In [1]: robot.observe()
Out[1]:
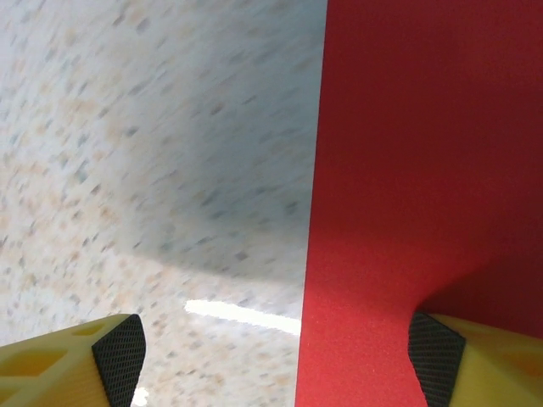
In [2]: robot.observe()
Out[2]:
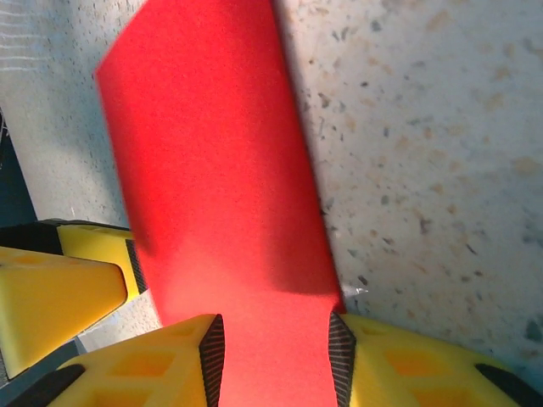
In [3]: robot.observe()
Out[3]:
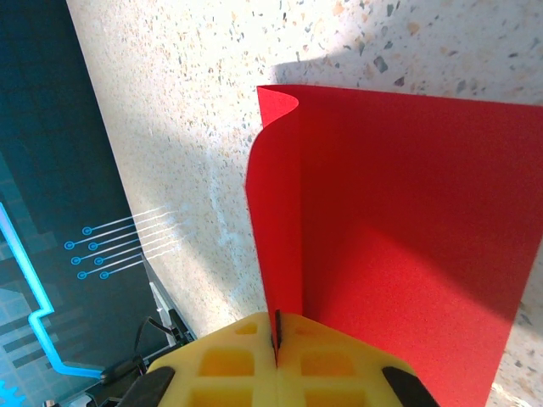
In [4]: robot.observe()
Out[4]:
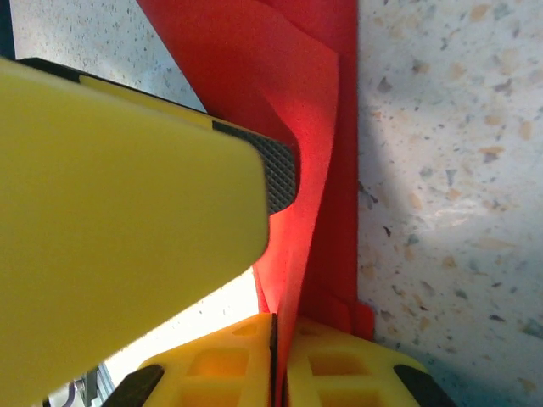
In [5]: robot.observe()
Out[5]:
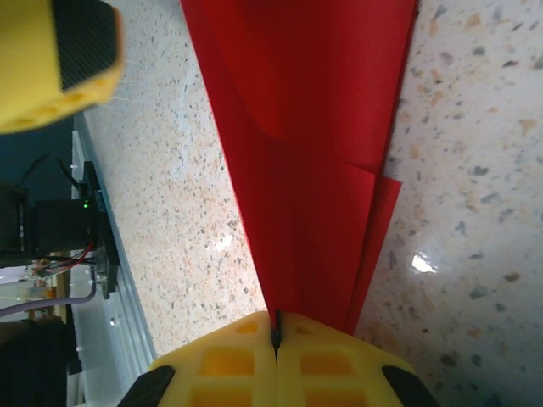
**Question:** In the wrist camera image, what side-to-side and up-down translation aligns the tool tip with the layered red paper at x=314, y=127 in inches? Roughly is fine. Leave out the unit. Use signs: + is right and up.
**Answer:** [0, 2]

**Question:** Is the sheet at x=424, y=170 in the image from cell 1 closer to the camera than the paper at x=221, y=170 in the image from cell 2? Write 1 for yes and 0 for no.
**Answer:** 1

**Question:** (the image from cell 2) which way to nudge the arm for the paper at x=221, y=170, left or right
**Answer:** left

